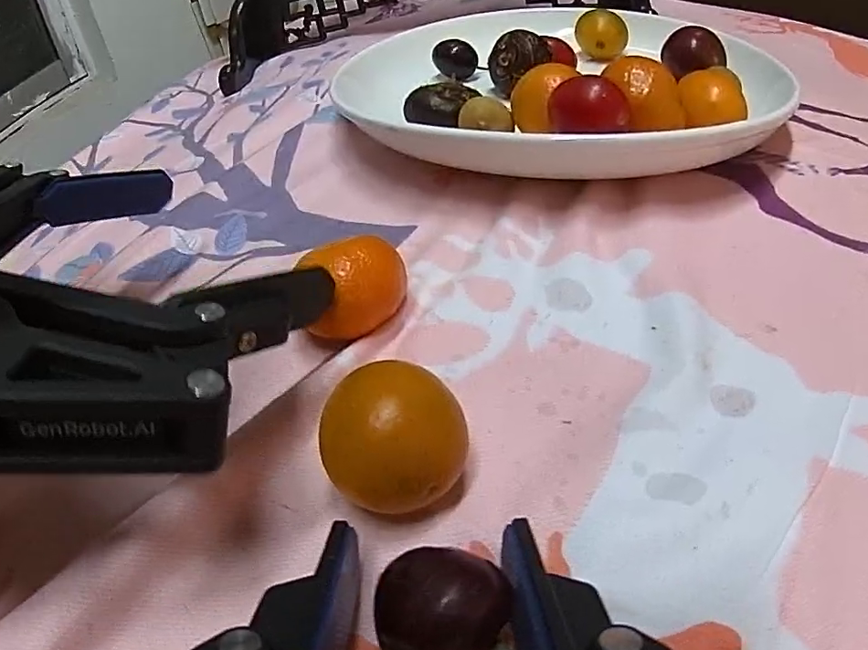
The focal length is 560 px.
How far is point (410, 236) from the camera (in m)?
0.216
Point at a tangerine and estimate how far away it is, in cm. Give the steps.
Position in the image: (357, 287)
Edges: (346, 239), (362, 336)
Size in pixels = sqrt((362 - 346)^2 + (336 - 239)^2) = 98 px
Real size ≈ 3.2 cm
Depth = focal length * real size / size in pixels = 560 * 3.2 / 98 = 18.3 cm
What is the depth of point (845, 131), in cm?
23.3
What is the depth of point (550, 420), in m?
0.150
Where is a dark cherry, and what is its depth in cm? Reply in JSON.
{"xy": [443, 617], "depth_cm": 9.6}
